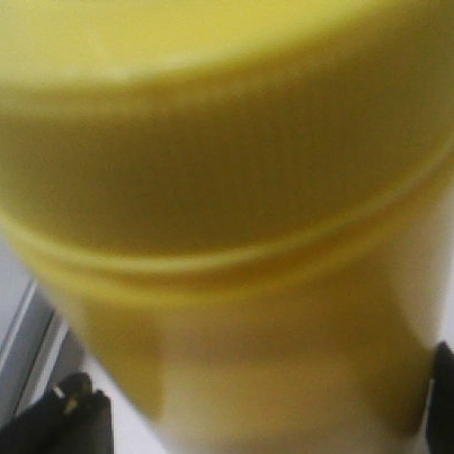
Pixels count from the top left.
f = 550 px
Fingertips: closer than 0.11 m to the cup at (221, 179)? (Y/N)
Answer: Y
